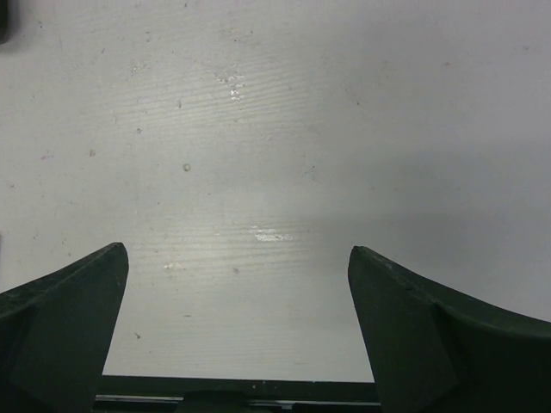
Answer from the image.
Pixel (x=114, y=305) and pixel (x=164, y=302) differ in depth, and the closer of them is pixel (x=114, y=305).
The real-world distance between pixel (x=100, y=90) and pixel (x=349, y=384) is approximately 295 mm.
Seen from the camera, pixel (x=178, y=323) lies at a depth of 299 mm.
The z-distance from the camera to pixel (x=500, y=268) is 265 mm.
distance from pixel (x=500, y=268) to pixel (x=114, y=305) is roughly 250 mm
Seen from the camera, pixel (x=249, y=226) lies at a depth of 278 mm.
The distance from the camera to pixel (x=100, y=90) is 271 mm.
